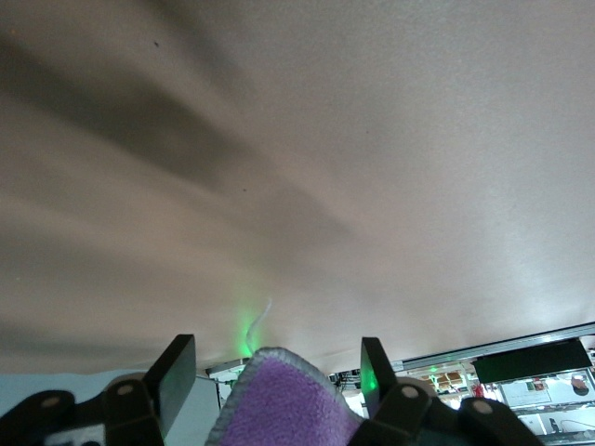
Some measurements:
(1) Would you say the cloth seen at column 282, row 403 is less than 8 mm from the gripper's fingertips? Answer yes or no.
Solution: no
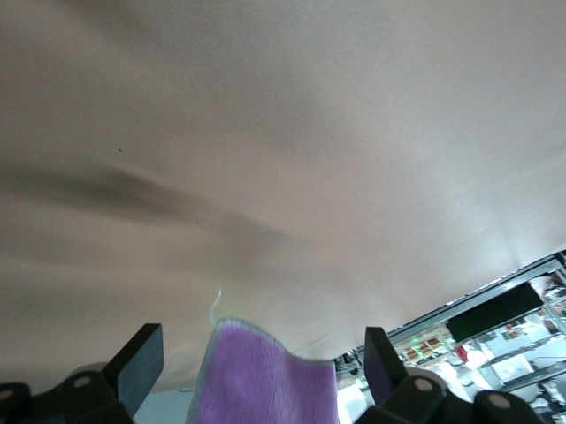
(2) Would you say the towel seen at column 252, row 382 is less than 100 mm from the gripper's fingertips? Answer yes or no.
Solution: yes
